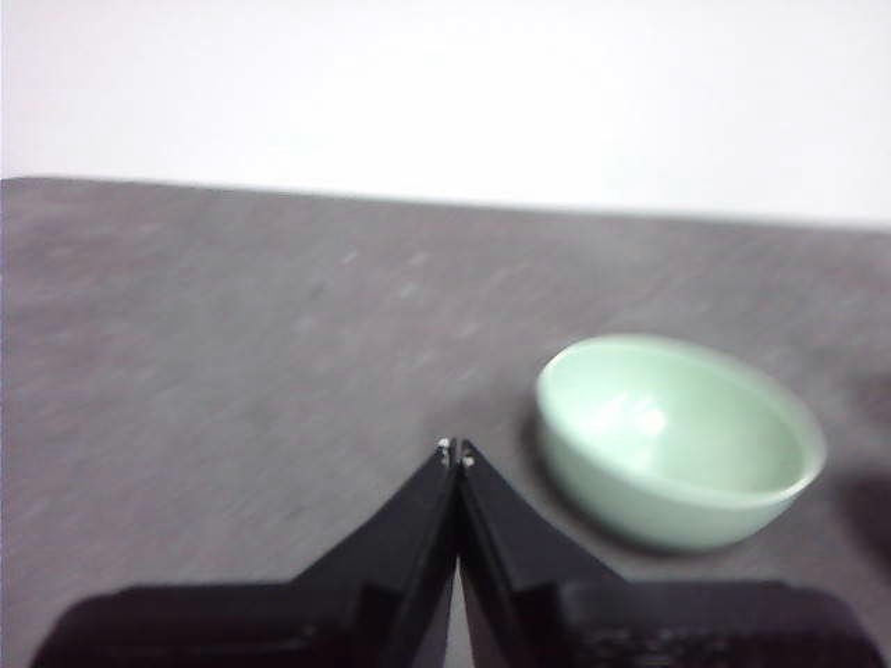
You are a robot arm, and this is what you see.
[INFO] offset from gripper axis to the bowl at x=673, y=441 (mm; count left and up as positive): [-125, -114]
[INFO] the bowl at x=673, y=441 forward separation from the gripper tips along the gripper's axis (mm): 206
